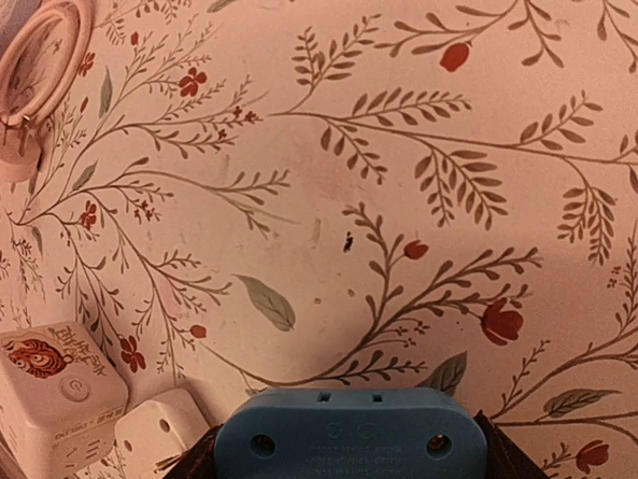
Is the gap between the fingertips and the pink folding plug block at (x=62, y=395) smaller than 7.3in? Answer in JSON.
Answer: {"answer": true}
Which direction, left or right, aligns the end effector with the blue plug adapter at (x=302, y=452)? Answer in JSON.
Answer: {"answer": "left"}
